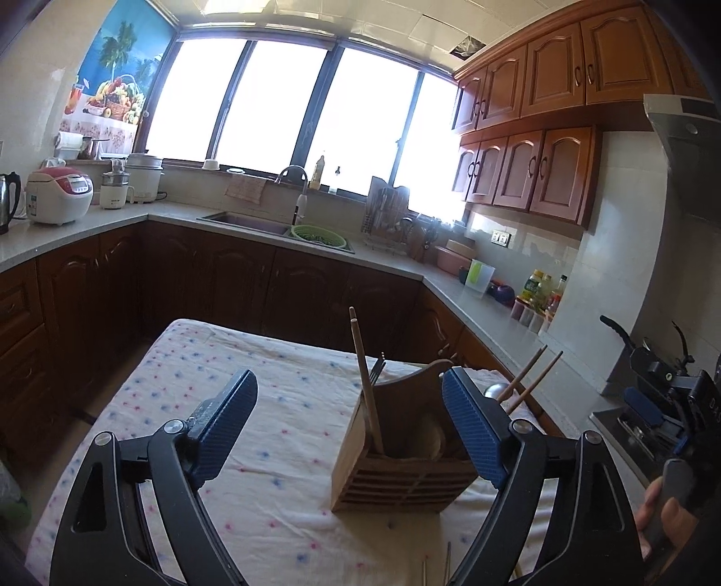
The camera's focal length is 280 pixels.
**Question:** Which would the camera see as farther away: the spot at pixel (219, 112) or the spot at pixel (306, 404)?
**Answer:** The spot at pixel (219, 112).

**Question:** Any idea how far the spot at pixel (153, 139) is from the spot at pixel (520, 229)? Round it. Don't use digits.
**Answer:** Two hundred sixty-five centimetres.

**Question:** How far is the spot at pixel (153, 139) from where the picture was taken? Round it. Don't use digits.
**Answer:** One hundred fifty-two centimetres.

**Question:** Could you tell me how far apart the spot at pixel (219, 112) and the spot at pixel (571, 349) really are? Round it. Don't use digits.
**Answer:** Two hundred forty-one centimetres.

**Question:** between the spot at pixel (253, 155) and the spot at pixel (520, 229) which is further from camera
**Answer:** The spot at pixel (253, 155).

